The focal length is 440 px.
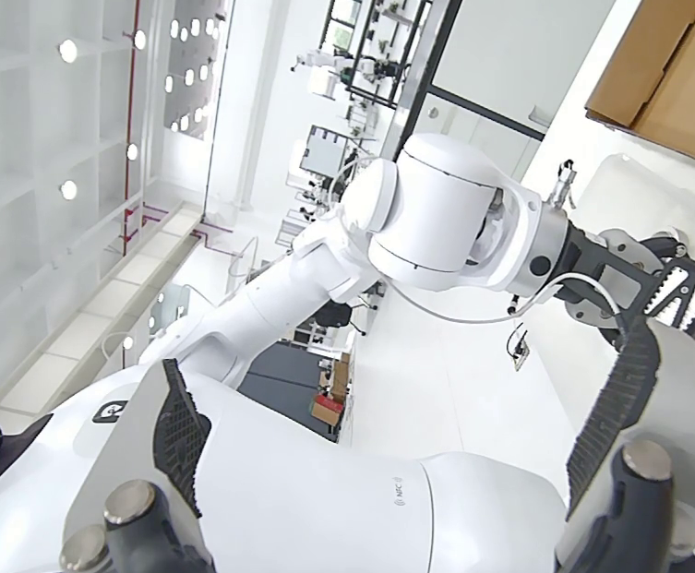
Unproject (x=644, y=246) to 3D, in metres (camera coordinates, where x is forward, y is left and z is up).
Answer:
(0.318, -0.225, 0.032)

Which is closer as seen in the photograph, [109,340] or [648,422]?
[648,422]

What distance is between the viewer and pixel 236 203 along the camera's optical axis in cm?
753.6

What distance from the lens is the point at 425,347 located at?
3.436 metres

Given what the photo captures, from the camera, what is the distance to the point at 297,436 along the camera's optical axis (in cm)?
50.9

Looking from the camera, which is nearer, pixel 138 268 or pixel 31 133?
pixel 31 133

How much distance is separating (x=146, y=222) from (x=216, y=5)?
3301 millimetres

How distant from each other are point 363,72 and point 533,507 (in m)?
4.192

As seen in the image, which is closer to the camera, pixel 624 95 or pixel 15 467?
pixel 15 467

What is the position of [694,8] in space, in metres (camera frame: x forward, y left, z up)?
(0.477, -0.398, 0.329)

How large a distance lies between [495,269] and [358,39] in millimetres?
6585

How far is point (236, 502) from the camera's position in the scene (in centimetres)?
40.9

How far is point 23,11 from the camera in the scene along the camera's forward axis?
5.023 meters

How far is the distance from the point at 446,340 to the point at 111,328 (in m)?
5.228

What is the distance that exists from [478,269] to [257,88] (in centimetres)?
722.5

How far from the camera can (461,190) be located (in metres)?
0.302

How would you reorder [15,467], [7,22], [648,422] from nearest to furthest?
[648,422]
[15,467]
[7,22]

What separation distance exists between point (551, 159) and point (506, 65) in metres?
0.373

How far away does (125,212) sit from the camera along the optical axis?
23.998 ft

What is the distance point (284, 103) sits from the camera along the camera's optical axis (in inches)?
268.78

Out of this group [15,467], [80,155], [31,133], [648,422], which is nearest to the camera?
[648,422]

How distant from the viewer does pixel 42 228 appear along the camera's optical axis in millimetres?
5959

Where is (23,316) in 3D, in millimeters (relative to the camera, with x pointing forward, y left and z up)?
(5964, 4032, -393)
